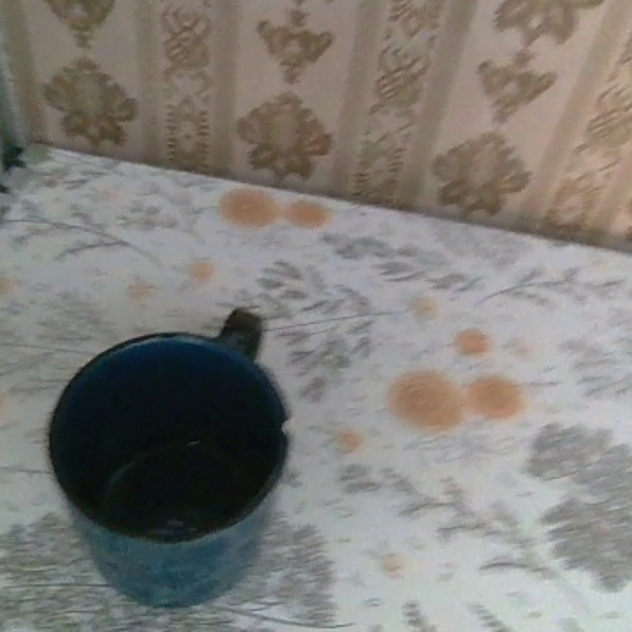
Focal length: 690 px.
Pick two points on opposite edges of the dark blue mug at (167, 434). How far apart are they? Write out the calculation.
Actual size ≈ 11.1 cm
Edges: (140, 336), (213, 595)
Size in pixels = √((213 − 140)² + (595 − 336)²) = 269 px
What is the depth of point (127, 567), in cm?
25.0
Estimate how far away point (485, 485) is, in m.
0.35
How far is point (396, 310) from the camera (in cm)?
42.4
